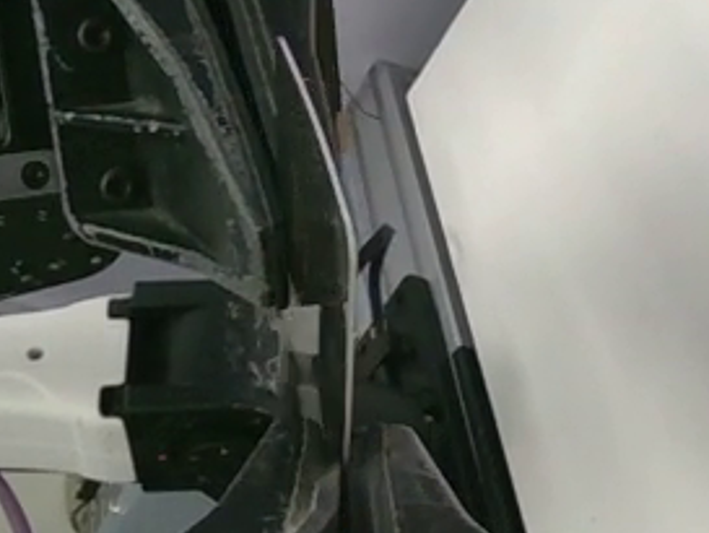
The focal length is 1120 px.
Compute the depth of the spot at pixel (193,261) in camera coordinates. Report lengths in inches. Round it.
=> 8 inches
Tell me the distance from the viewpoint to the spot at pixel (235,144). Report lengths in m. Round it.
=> 0.18 metres
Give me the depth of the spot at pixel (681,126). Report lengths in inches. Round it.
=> 17 inches
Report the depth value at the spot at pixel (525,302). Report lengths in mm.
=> 489 millimetres
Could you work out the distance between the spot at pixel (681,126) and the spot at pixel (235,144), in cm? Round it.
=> 29 centimetres
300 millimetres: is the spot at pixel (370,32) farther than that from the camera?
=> yes
